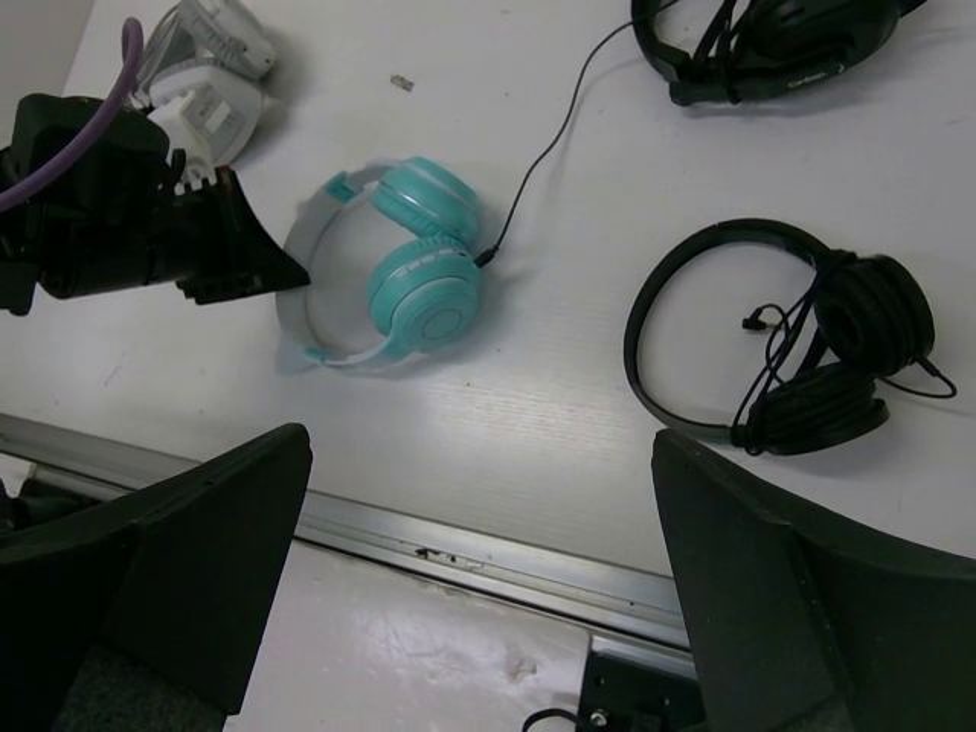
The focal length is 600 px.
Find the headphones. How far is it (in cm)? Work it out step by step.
Position in the image: (876, 324)
Opposite edges: (630, 382), (920, 288)
Size in the image = sqrt((920 - 630)^2 + (382 - 288)^2) = 305 px
Real size ≈ 17.1 cm
Depth = focal length * real size / size in the image = 600 * 17.1 / 305 = 33.6 cm
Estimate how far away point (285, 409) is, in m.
0.527
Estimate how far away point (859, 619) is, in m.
0.063
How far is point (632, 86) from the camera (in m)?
0.474
